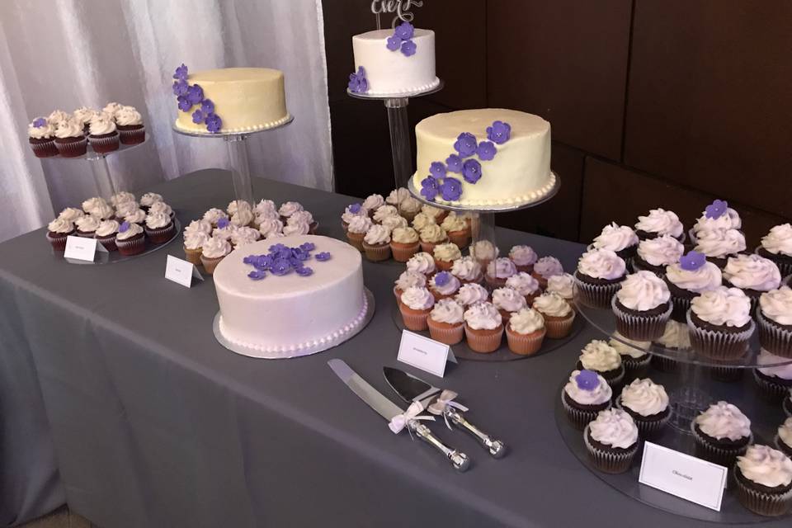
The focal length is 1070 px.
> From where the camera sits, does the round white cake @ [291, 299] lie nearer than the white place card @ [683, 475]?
No.
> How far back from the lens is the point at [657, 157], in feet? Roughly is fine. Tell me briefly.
It's 7 ft away.
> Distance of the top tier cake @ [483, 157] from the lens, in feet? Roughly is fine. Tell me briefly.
Around 5 ft.
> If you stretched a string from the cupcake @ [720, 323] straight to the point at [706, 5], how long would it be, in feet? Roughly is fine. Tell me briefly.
About 3 ft.
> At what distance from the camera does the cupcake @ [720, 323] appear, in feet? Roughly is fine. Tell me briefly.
About 4 ft from the camera.
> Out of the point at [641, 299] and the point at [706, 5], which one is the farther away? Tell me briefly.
That would be the point at [706, 5].
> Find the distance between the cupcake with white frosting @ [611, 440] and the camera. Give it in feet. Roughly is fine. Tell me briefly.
Its depth is about 4 ft.
